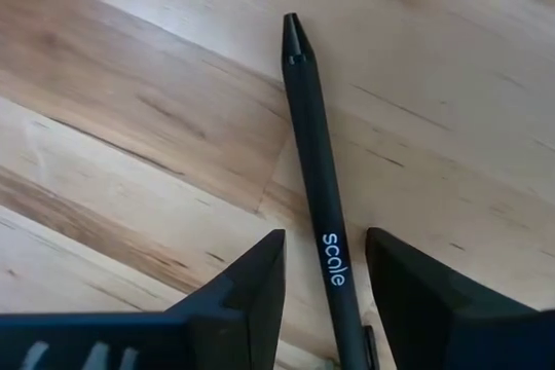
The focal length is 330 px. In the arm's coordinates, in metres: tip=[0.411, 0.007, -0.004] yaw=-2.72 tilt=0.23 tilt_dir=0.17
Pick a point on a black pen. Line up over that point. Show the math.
Black pen: at (320, 200)
Spot straight below the gripper: (332, 241)
Gap right in the image ≈ -0.003 m
Gap up in the image ≈ 0.017 m
Image right, in the arm's axes = (cos(yaw), sin(yaw)) = (cos(-2.72), sin(-2.72)) = (-0.912, -0.409)
Image up, in the arm's axes = (-sin(yaw), cos(yaw)) = (0.409, -0.912)
Move = gap right · image right + gap up · image up = -0.003 · (-0.912, -0.409) + 0.017 · (0.409, -0.912) = (0.010, -0.014) m
Target = tip + move = (0.411, 0.007) + (0.010, -0.014) = (0.421, -0.007) m
Distance to move = √(0.010² + (-0.014)²) = 0.017 m
Lined up to begin with (within 0.02 m)? 0.017 < 0.02, so yes
